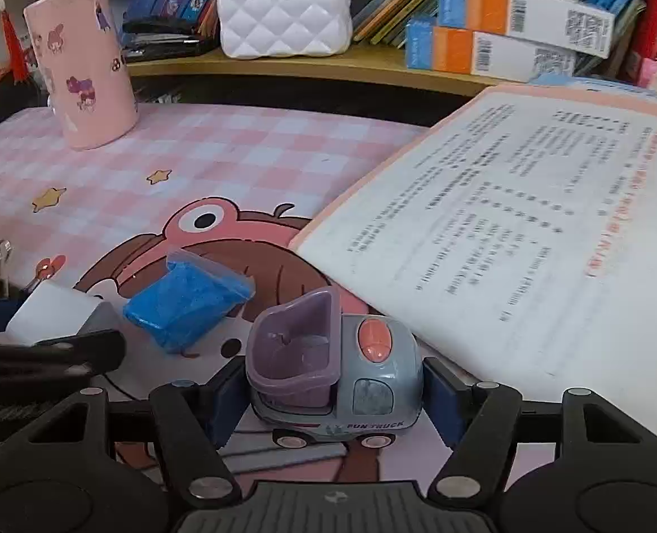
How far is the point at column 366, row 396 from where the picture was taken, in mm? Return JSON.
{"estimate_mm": 113}

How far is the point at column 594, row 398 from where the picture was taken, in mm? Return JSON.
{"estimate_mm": 78}

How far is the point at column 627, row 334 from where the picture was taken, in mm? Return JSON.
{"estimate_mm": 130}

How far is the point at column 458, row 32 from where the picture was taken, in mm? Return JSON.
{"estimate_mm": 293}

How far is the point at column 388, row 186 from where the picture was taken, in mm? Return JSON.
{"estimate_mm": 229}

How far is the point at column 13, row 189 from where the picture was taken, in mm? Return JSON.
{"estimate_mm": 326}

